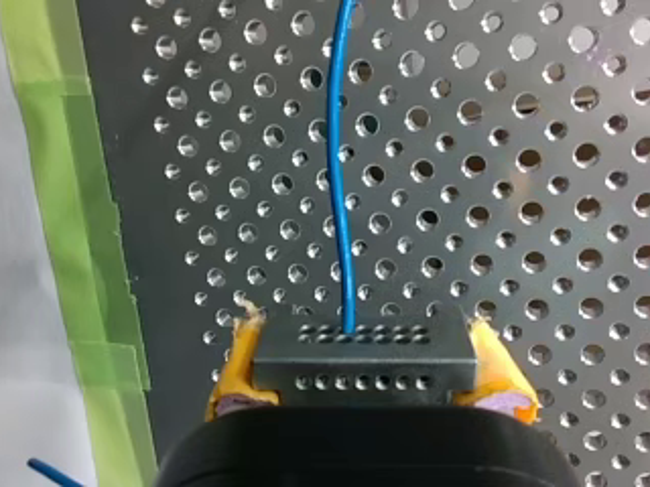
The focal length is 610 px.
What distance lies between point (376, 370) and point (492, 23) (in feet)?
0.52

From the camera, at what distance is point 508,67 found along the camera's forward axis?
0.22 metres

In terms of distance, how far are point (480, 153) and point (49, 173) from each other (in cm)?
19.7

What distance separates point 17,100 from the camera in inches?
11.34

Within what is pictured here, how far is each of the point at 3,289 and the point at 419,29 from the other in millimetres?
249

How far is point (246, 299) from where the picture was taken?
0.28m

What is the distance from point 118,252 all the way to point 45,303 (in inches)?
2.27

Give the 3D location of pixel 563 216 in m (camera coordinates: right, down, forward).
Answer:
(0.091, -0.010, 0.230)

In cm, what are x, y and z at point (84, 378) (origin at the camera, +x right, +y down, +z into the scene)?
(-12.5, 7.1, 32.5)

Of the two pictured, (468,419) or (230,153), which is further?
(230,153)

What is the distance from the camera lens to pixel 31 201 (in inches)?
11.97

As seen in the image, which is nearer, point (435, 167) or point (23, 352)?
point (435, 167)

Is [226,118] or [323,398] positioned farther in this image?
[226,118]

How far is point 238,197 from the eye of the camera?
0.27 metres

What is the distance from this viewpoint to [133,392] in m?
0.32

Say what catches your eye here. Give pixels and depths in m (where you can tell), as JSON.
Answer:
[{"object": "dark connector block", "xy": [364, 360], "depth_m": 0.109}, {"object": "blue cable", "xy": [336, 171]}, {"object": "perforated table", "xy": [579, 203], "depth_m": 0.229}]

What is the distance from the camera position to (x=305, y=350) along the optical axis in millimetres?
113

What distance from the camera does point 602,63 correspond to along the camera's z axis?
212mm
